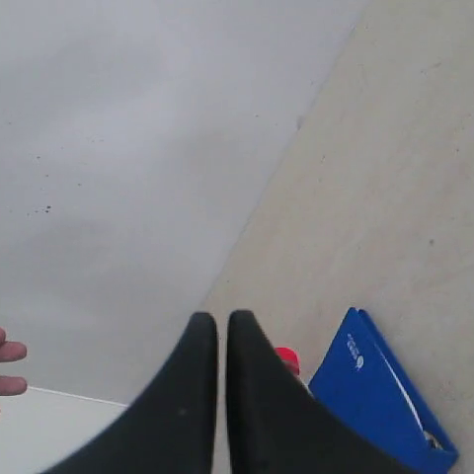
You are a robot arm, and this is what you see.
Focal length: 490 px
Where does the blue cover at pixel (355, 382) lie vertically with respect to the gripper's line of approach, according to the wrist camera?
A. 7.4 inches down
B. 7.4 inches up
A
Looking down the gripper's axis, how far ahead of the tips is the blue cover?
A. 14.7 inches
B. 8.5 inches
B
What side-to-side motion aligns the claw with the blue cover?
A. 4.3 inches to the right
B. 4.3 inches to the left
A
